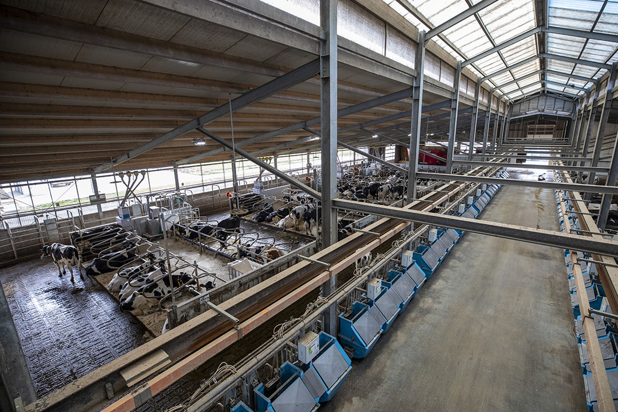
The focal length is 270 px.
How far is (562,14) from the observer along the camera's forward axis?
22.0 ft

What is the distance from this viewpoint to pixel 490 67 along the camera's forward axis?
1118 centimetres

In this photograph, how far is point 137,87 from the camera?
4.37 m

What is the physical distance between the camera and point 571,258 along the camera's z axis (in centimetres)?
550

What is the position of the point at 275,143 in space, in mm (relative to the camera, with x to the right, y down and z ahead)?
(-1776, -3325, 14188)

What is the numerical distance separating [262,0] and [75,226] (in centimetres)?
1001

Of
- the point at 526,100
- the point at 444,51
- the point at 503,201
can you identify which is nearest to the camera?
the point at 444,51

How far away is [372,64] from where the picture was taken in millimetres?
4906

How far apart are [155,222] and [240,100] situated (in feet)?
25.8

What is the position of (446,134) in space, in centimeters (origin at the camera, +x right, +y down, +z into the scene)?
(1206, -629, 2344)

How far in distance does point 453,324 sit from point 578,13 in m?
7.95

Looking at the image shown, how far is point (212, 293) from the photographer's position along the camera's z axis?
198 inches

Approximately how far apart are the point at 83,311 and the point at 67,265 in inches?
88.8

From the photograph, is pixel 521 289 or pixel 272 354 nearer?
pixel 272 354

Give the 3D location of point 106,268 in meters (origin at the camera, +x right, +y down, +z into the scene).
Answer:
(-5.76, 1.78, 7.62)

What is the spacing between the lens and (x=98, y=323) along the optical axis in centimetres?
573

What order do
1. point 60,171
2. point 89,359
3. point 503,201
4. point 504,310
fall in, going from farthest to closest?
point 503,201 → point 60,171 → point 504,310 → point 89,359

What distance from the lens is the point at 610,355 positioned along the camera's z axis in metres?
4.19

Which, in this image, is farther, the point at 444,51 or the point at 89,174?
the point at 89,174

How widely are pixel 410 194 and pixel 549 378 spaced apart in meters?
4.30

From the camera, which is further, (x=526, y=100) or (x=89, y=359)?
(x=526, y=100)

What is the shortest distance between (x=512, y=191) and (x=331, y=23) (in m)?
18.7

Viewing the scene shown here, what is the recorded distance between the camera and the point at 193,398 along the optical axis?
2.57m
